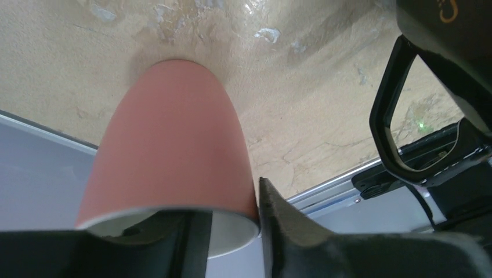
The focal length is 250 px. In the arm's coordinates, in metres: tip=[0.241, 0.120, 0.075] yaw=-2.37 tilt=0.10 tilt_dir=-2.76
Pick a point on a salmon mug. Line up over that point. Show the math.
Salmon mug: at (169, 139)
Spot straight below the gripper: (236, 181)
Offset right in the picture ≈ -0.028 m
Offset up in the picture ≈ 0.051 m
Picture right, in the arm's axes = (cos(yaw), sin(yaw)) = (cos(-2.37), sin(-2.37)) = (-0.717, -0.697)
Picture up, in the arm's axes = (-sin(yaw), cos(yaw)) = (0.697, -0.717)
Move = offset right × picture right + offset up × picture up = -0.028 × (-0.717, -0.697) + 0.051 × (0.697, -0.717) = (0.056, -0.017) m
Goal = tip + move = (0.241, 0.120) + (0.056, -0.017) = (0.297, 0.103) m
Length of the move = √(0.056² + (-0.017)²) = 0.059 m
Lined up before the move (within 0.02 m)? 0.059 ≥ 0.02, so no
